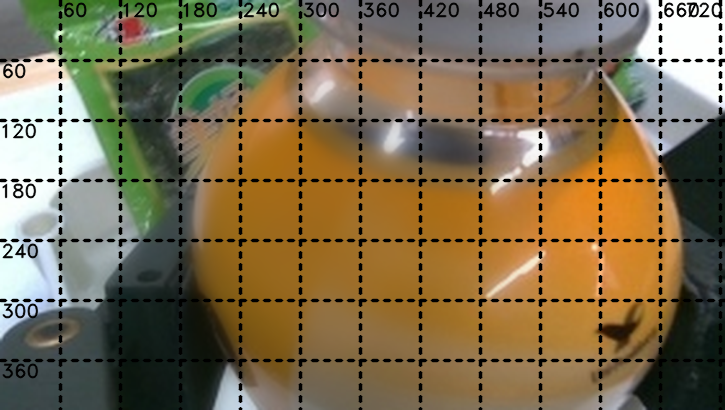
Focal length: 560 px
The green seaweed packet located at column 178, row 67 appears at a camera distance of 0.223 metres.
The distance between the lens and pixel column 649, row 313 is 0.066 metres.
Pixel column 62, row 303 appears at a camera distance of 0.185 metres.
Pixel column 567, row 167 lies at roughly 0.061 metres from the camera.
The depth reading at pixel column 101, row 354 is 0.063 metres.
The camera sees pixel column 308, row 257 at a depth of 0.062 metres.
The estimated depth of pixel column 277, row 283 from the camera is 0.064 metres.
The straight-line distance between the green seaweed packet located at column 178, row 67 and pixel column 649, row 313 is 0.203 metres.
